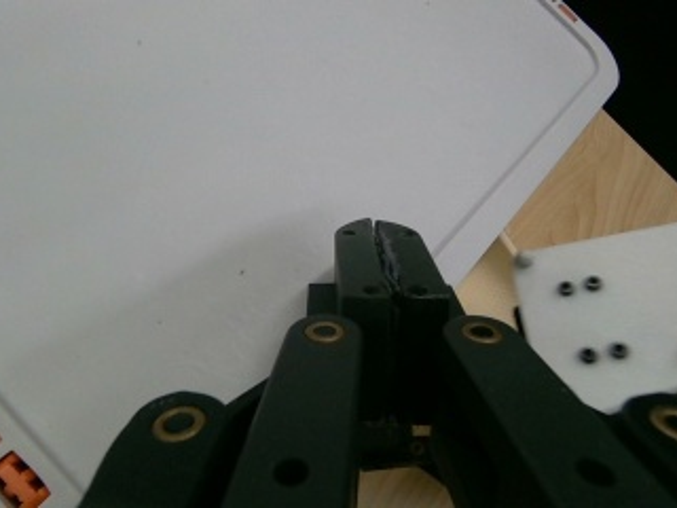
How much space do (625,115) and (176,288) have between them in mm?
552

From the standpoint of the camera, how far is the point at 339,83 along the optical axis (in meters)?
0.132

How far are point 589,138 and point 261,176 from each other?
1.503 feet

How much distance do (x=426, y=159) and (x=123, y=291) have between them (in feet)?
0.283

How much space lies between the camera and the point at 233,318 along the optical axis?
96mm

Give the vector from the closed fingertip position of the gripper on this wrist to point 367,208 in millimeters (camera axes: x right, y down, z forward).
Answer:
(0, -19, 6)

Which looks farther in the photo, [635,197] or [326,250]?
[635,197]

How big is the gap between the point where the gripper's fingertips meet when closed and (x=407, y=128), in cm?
5.0

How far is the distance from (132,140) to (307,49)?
2.34 inches

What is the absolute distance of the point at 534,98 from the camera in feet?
0.523

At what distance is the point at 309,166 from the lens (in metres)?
0.118

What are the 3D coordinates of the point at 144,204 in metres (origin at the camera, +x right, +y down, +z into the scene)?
(-0.042, -0.011, 0.099)

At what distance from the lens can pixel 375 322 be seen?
0.247 feet

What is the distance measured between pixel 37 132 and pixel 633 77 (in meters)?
0.548

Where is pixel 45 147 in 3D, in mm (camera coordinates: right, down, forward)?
(-64, -23, 98)

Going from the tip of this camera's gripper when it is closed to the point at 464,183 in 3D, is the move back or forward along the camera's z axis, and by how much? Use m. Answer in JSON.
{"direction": "forward", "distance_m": 0.019}

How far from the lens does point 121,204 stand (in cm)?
9.9

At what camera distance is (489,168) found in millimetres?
139

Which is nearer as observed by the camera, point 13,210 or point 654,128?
point 13,210

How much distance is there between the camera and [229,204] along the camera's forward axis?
0.106 metres

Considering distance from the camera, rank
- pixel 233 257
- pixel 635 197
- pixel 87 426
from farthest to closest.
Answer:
pixel 635 197 > pixel 233 257 > pixel 87 426

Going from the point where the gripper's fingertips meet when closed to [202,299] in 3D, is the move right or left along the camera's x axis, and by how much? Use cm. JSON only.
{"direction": "left", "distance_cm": 3.6}

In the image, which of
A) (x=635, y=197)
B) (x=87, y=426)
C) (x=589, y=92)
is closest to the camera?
(x=87, y=426)

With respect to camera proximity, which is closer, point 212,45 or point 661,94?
point 212,45

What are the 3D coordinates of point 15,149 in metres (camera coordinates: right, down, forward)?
(-0.069, -0.022, 0.096)

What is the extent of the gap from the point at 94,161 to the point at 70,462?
60mm

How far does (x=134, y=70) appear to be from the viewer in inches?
4.46
